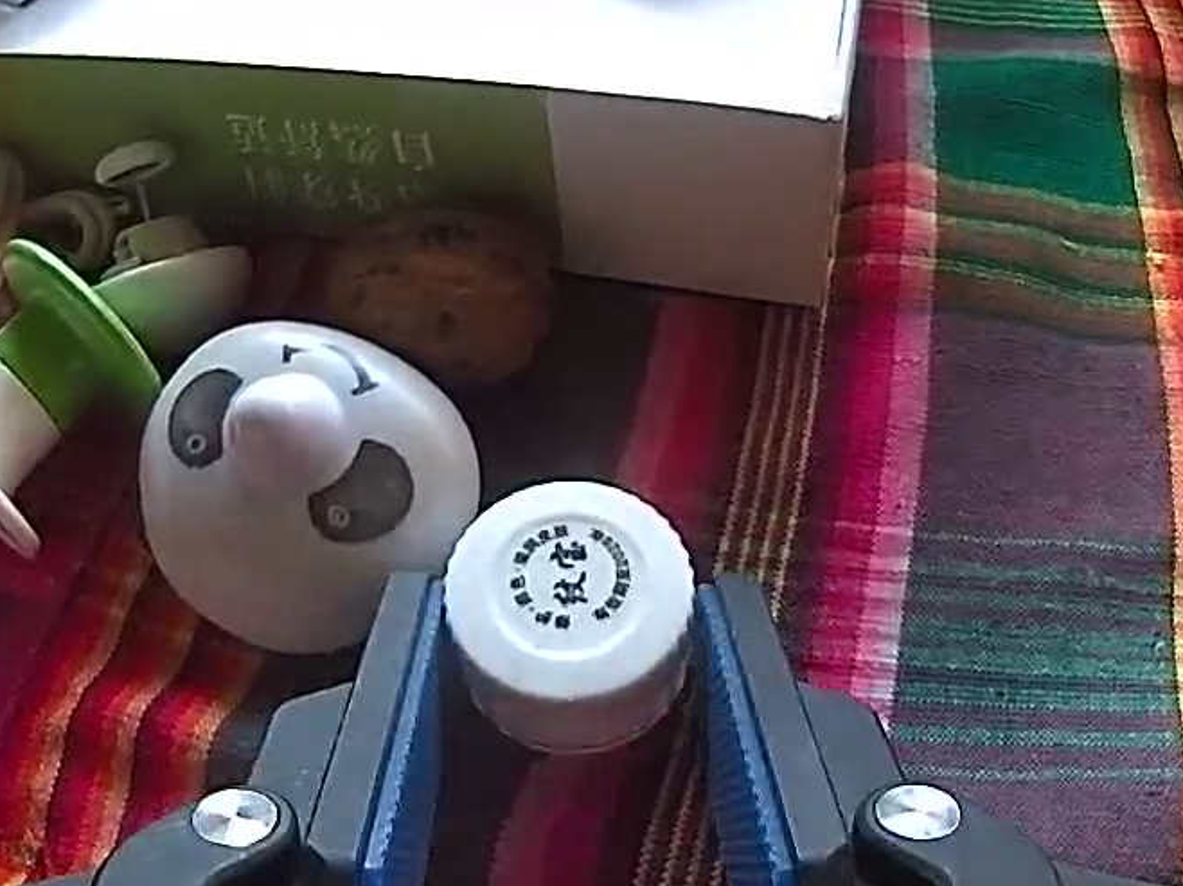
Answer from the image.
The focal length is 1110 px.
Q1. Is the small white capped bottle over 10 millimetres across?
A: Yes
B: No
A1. A

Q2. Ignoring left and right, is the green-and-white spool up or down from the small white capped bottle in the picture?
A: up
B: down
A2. A

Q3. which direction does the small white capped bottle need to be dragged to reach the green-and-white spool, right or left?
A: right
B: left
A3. B

